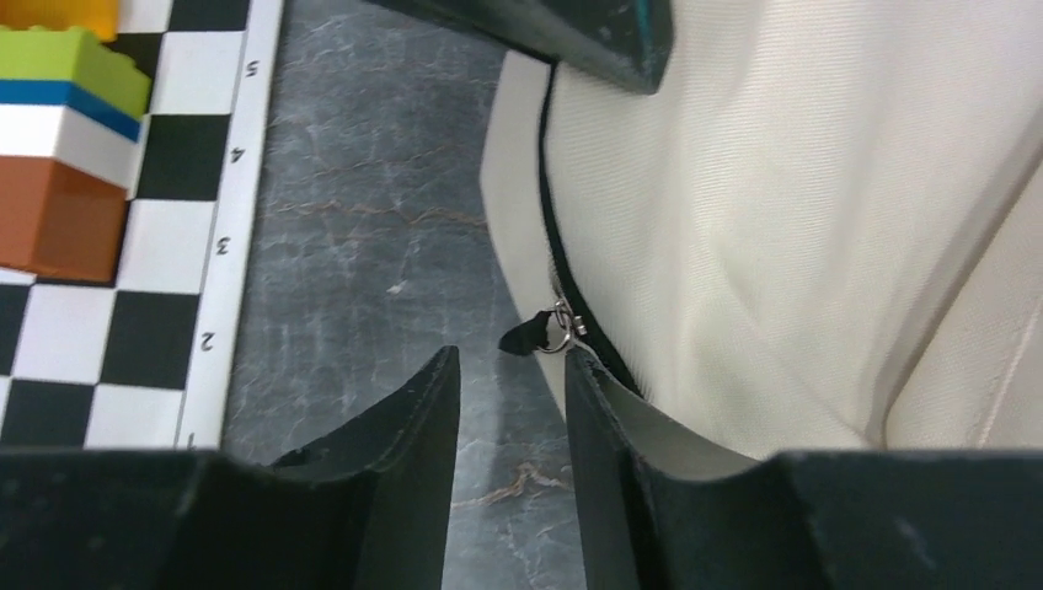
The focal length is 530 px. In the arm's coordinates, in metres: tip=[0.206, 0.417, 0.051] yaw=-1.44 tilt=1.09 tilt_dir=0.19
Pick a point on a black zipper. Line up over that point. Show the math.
Black zipper: at (523, 341)
Spot straight below the gripper: (528, 366)
Gap right in the image ~ -0.002 m
Gap up in the image ~ 0.009 m
Image right, in the arm's axes = (cos(yaw), sin(yaw)) = (cos(-1.44), sin(-1.44)) = (0.130, -0.991)
Image up, in the arm's axes = (-sin(yaw), cos(yaw)) = (0.991, 0.130)
Move = gap right * image right + gap up * image up = -0.002 * (0.130, -0.991) + 0.009 * (0.991, 0.130) = (0.009, 0.003) m
Target = tip + move = (0.206, 0.417) + (0.009, 0.003) = (0.215, 0.420) m
Distance to move = sqrt(0.009**2 + 0.003**2) = 0.009 m
Lined up to begin with (within 0.02 m)? 0.009 < 0.02, so yes
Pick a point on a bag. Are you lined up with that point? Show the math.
Bag: at (776, 218)
Spot straight below the gripper: (528, 366)
Gap right in the image ~ 0.077 m
Gap up in the image ~ 0.041 m
Image right, in the arm's axes = (cos(yaw), sin(yaw)) = (cos(-1.44), sin(-1.44)) = (0.130, -0.991)
Image up, in the arm's axes = (-sin(yaw), cos(yaw)) = (0.991, 0.130)
Move = gap right * image right + gap up * image up = 0.077 * (0.130, -0.991) + 0.041 * (0.991, 0.130) = (0.051, -0.071) m
Target = tip + move = (0.206, 0.417) + (0.051, -0.071) = (0.257, 0.346) m
Distance to move = sqrt(0.051**2 + (-0.071)**2) = 0.087 m
Lined up (within 0.02 m)? 0.087 >= 0.02, so no
